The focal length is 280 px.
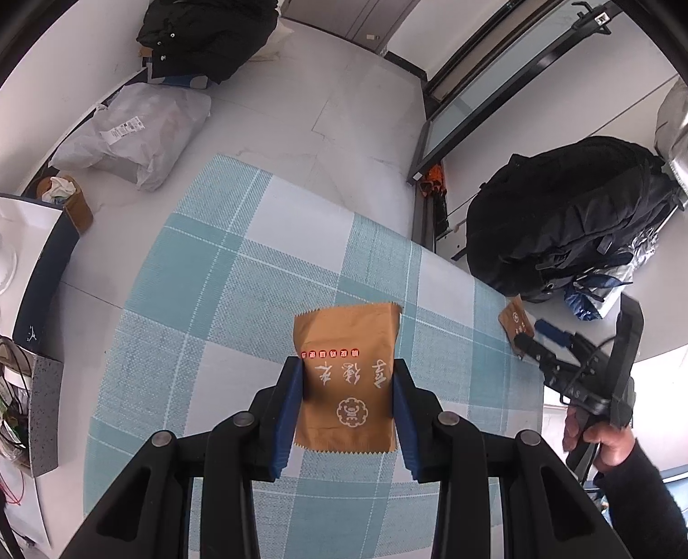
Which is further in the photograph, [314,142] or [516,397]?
[314,142]

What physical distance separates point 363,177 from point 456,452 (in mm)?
949

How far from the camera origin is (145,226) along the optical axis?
53.9cm

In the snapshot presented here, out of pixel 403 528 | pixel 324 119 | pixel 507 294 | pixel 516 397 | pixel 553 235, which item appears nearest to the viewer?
pixel 403 528

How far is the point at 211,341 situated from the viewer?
5.98 inches

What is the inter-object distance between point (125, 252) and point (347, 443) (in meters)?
0.655

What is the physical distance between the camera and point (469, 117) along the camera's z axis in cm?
70.4

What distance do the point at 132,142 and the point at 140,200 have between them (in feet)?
0.514

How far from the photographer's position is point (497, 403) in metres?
0.238

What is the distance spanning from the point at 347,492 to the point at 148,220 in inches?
27.02

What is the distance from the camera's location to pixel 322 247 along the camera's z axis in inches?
8.29

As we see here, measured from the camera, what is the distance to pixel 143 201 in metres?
0.552

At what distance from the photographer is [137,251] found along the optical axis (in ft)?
1.682

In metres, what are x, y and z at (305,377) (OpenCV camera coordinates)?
(-0.016, 0.041, 0.111)

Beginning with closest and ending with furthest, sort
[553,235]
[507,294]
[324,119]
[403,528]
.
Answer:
[403,528], [553,235], [507,294], [324,119]

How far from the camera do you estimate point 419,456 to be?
0.204 ft

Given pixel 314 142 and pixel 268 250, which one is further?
pixel 314 142

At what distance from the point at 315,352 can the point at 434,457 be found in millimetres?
66

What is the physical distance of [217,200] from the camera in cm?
18.6

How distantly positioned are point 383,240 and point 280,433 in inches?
7.55

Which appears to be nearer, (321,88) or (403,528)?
(403,528)

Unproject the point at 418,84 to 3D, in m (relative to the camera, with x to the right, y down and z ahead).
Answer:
(0.542, -1.450, 1.645)

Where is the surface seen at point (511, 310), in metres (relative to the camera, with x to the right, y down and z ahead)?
(0.202, 0.034, 0.293)
